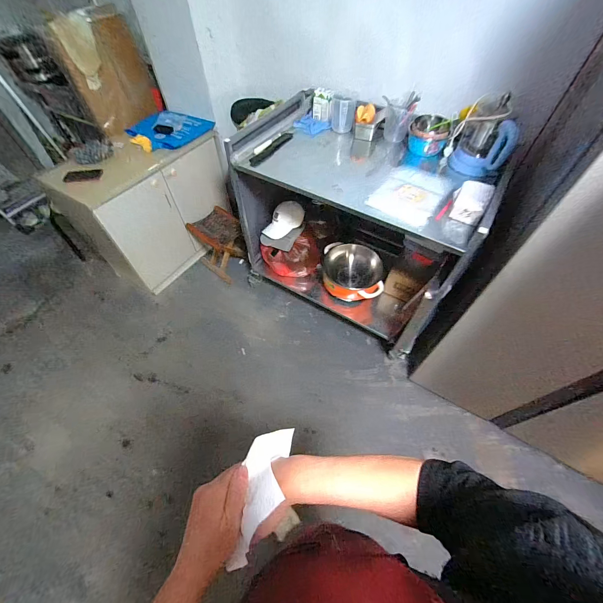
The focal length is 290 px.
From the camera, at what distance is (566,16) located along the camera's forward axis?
2.961 feet

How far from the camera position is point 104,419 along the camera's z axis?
142.9 cm

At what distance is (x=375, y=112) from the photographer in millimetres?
1267

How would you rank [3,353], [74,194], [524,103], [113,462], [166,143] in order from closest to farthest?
[524,103]
[113,462]
[74,194]
[166,143]
[3,353]

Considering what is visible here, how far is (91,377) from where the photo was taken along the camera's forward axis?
5.253 ft

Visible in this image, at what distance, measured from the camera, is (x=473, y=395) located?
1.421 meters

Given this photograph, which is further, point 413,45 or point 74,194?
point 74,194

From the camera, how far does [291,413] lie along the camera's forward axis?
151.4 centimetres

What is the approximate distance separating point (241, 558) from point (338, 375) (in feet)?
4.140

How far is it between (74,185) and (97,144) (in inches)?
12.00

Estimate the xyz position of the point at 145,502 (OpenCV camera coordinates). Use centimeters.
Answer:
(-68.9, 88.7, 126.4)

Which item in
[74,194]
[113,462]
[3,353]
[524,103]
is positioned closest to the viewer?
[524,103]

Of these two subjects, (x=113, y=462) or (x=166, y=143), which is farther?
(x=166, y=143)

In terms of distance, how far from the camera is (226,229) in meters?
1.893

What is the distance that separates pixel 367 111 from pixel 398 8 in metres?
0.354

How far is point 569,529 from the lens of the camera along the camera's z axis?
208mm

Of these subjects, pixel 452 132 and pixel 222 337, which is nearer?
pixel 452 132

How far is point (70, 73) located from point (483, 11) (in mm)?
2018

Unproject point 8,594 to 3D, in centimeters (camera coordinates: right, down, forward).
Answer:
(-107.9, 108.1, 105.4)

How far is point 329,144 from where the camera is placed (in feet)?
4.573

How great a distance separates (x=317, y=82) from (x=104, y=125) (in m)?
1.295

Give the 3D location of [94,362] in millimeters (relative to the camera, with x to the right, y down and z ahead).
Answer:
(-1198, 356, 1657)

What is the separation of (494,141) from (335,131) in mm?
684
